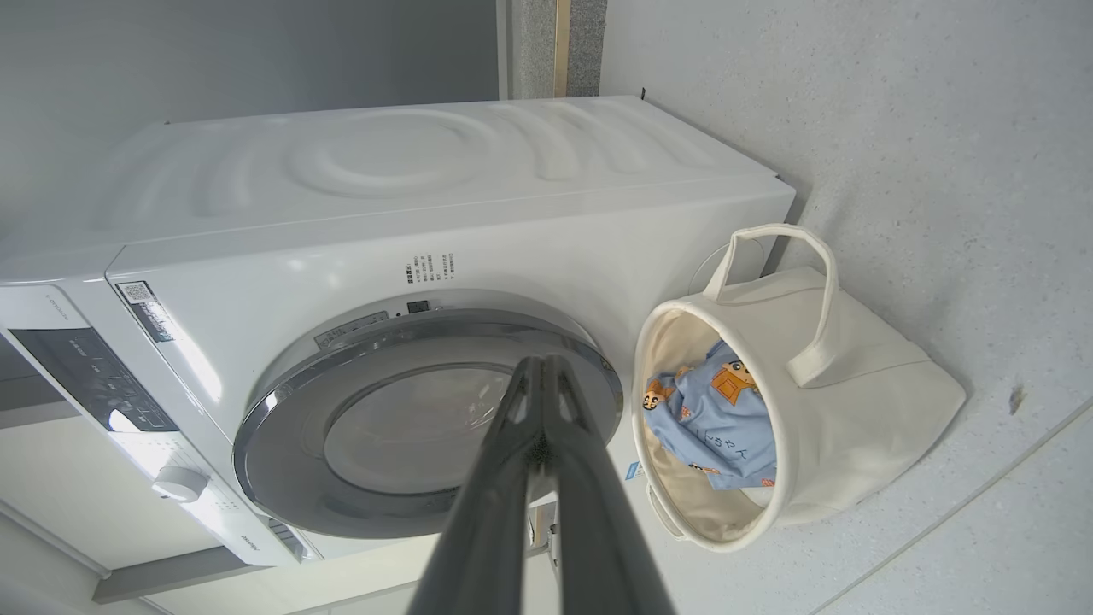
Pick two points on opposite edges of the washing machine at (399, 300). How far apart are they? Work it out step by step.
Real size ≈ 68.2 cm
Opposite edges: (385, 108), (417, 535)
Size in the image = √((417 - 385)² + (535 - 108)²) = 428 px
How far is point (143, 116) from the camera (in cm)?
92.8
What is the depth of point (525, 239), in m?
0.456
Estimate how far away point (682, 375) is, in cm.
54.3
